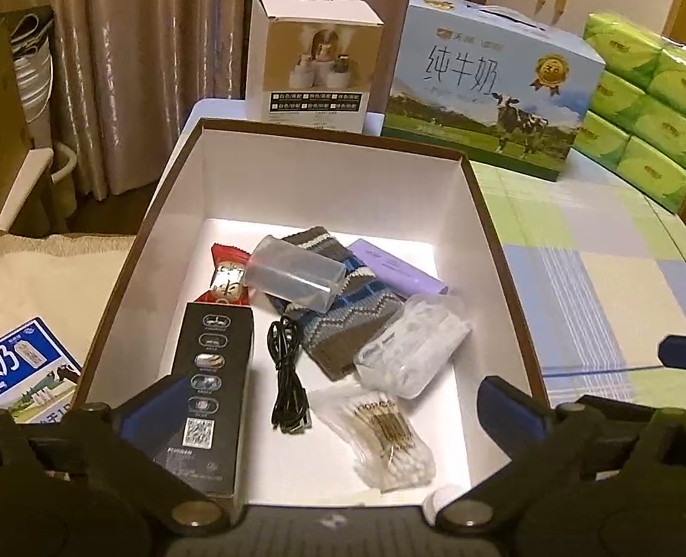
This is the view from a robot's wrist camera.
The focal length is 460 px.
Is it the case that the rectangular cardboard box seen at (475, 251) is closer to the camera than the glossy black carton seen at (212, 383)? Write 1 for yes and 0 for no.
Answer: 0
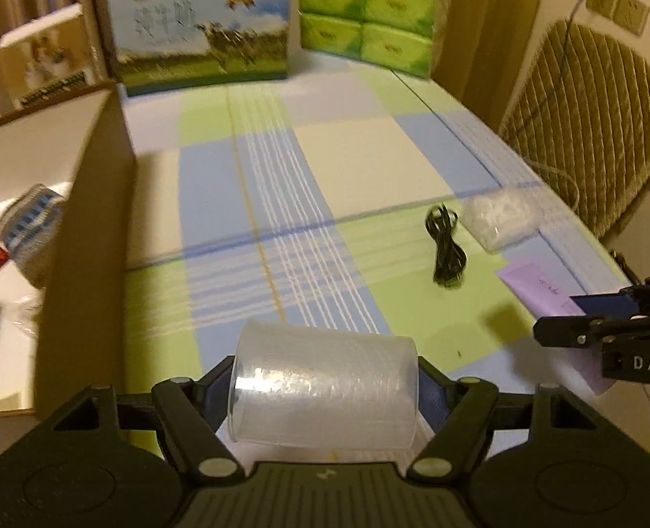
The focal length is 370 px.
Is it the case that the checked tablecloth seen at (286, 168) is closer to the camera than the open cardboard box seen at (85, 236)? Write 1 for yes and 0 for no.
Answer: 0
